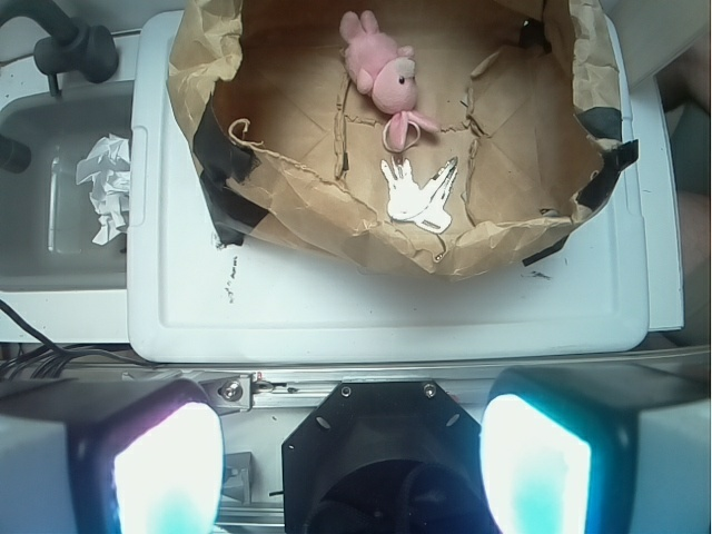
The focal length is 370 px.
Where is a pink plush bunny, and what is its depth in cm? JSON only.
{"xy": [382, 67], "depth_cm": 26.5}
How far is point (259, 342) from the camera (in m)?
0.286
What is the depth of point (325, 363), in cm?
28.5
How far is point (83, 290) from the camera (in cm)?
30.3
